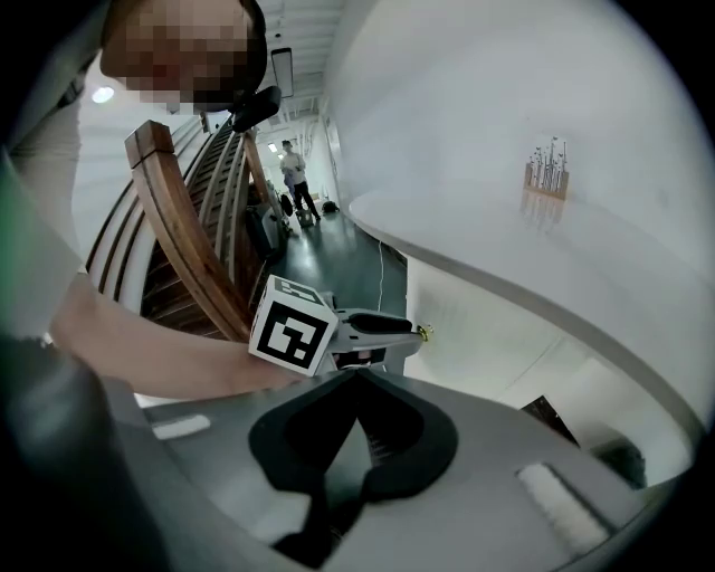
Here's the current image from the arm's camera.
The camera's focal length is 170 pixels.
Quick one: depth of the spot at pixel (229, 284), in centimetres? 79.9
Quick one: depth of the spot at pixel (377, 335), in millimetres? 192
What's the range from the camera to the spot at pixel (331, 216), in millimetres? 3633
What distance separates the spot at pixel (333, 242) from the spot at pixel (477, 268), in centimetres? 231.4
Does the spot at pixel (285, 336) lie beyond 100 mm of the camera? yes
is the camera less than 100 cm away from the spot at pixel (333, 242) no
